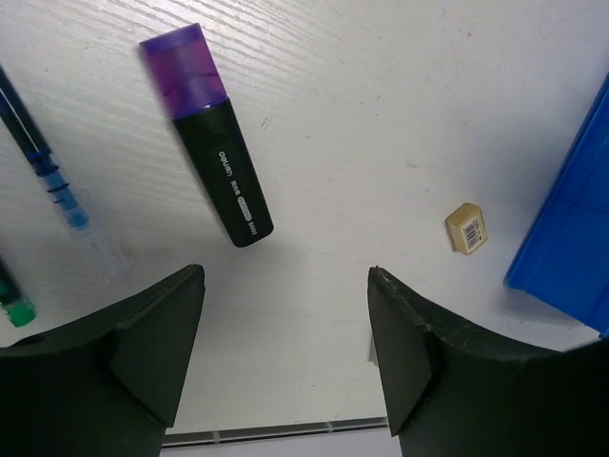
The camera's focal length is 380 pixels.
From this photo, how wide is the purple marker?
Side to side, the width of the purple marker is about 2.6cm.
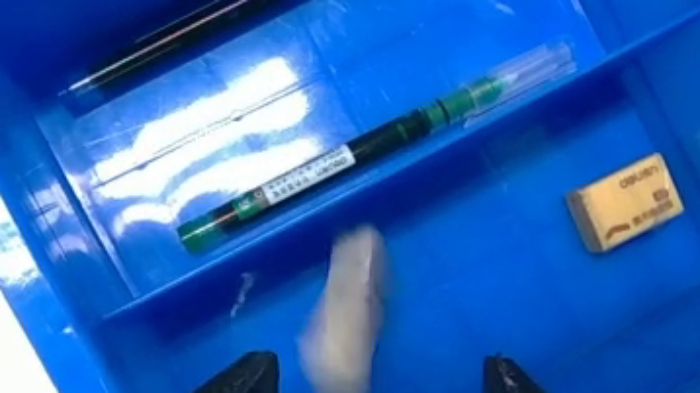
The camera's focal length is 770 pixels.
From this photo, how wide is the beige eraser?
Side to side, the width of the beige eraser is about 2.2cm.
